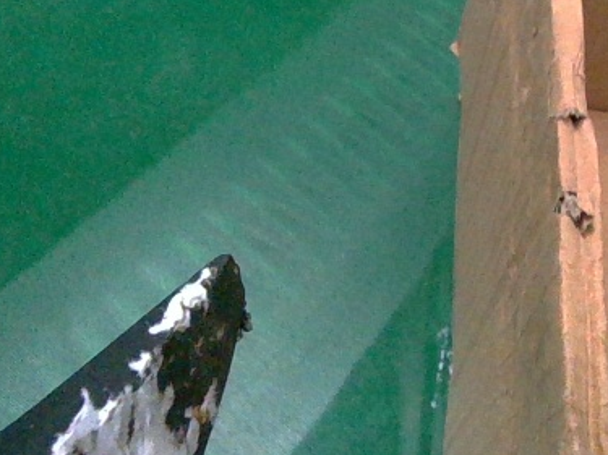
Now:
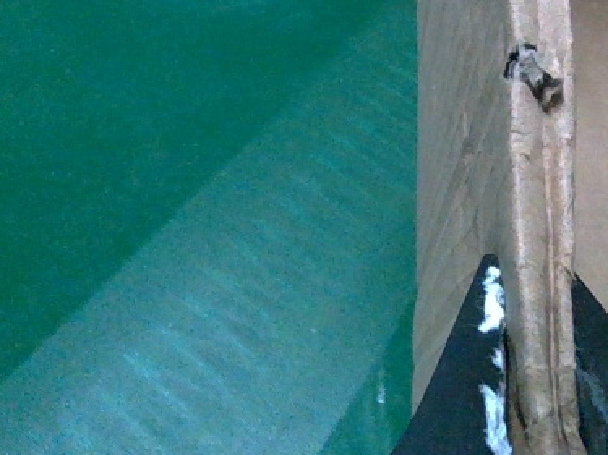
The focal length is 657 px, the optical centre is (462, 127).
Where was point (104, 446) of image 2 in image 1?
hidden
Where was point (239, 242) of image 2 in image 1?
[266, 159]
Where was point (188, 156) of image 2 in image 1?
[215, 70]
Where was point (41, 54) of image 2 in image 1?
out of view
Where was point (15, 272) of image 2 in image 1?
[28, 173]
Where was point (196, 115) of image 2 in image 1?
[225, 30]
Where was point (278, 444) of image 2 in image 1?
[301, 367]
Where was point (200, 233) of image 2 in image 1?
[225, 148]
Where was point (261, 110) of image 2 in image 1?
[293, 30]
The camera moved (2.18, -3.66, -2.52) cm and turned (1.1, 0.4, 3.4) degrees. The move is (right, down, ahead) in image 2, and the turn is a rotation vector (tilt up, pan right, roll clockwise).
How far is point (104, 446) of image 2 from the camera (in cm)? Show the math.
In image 1: hidden, so can't triangulate
Depth by eye ≈ 30.5 cm
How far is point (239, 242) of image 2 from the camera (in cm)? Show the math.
In image 1: (266, 159)
Lens distortion: small
Corrected for the turn = (266, 159) rotated by (-1.1, -0.4, -3.4) degrees = (263, 183)
Disparity in y = 183 - 242 = -59 px
Pixels from centre = 183 - 127 = 56 px
Depth = (focal length × move down - pixels from centre × move ahead) / disparity = (657 × (-3.66) - 56 × (-2.52)) / (-59) = (-2404.62 - (-141.12)) / (-59) = -2263.5 / (-59) = 38.4 cm
